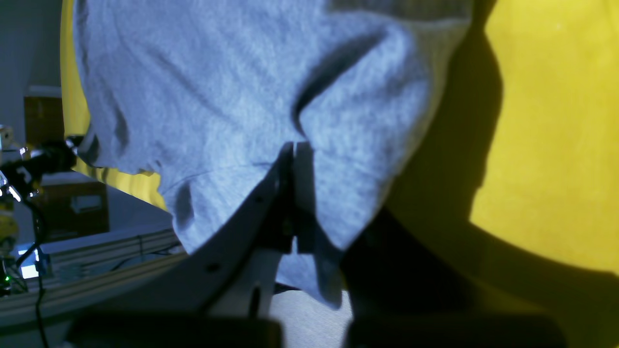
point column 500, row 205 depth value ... 8 centimeters
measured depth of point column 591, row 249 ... 7 centimeters
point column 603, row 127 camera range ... 6 centimeters
